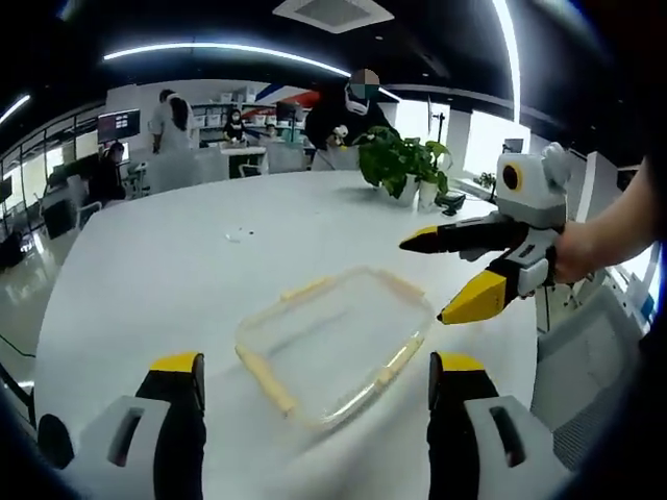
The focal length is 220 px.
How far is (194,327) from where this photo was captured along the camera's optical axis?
0.23 metres

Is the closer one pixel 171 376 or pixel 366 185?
pixel 171 376

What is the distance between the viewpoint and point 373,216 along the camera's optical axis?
2.123 feet

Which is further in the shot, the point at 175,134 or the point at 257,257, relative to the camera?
the point at 175,134

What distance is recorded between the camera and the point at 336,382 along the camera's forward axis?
0.642 feet

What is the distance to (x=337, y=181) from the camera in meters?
1.03

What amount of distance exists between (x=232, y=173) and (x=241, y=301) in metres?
3.10

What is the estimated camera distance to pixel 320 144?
58.31 inches

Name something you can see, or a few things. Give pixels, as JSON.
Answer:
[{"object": "clear container", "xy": [334, 344]}]

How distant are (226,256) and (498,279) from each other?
1.296 feet

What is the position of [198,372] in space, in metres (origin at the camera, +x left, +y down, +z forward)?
(0.062, 0.058, 0.081)

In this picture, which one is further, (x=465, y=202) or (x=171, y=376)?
(x=465, y=202)

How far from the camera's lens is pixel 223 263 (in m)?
0.35

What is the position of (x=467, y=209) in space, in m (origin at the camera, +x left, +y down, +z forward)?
(-0.717, -0.217, 0.946)

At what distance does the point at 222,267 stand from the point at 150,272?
144mm

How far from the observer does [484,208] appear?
3.615 ft

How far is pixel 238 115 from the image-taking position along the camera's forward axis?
402.2cm

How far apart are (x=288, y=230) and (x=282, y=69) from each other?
5.64 m
